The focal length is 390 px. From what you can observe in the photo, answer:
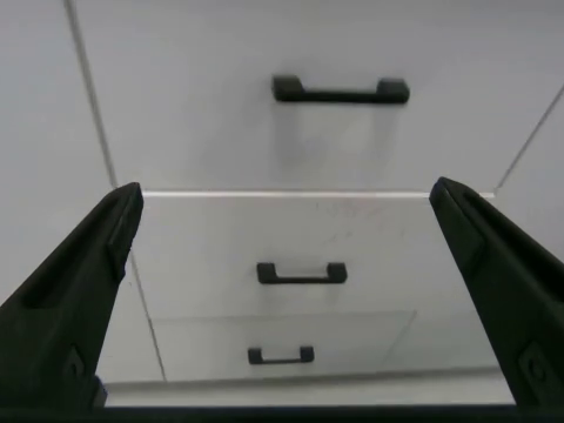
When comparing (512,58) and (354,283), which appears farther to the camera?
(354,283)

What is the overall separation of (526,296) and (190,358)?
22.37 inches

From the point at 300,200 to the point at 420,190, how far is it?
122 millimetres

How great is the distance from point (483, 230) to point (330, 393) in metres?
0.72

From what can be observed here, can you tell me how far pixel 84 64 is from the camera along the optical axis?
0.26 m

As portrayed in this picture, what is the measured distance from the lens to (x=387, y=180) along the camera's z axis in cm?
37.6

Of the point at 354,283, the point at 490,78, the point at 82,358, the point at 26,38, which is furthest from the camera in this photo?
the point at 354,283

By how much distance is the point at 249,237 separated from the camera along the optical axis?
40.3 cm

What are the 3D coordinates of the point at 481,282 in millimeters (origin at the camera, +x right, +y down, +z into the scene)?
(54, 19, 106)

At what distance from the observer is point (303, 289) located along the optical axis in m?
0.48

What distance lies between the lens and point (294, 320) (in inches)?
20.97

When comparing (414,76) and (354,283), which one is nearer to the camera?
(414,76)

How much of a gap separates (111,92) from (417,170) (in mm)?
277

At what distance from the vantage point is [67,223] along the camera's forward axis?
360 mm

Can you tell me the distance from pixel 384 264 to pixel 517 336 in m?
0.38

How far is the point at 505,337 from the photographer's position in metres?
0.10

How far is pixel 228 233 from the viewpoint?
0.40 metres

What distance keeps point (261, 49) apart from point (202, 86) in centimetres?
5.1

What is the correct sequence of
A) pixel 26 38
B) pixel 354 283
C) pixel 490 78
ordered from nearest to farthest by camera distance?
1. pixel 26 38
2. pixel 490 78
3. pixel 354 283

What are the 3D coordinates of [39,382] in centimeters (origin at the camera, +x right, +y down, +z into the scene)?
(-4.3, 3.0, 6.4)

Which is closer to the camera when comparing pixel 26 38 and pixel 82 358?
pixel 82 358

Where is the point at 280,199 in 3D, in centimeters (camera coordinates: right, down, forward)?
(-0.2, -1.2, 37.2)

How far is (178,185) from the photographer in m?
0.34
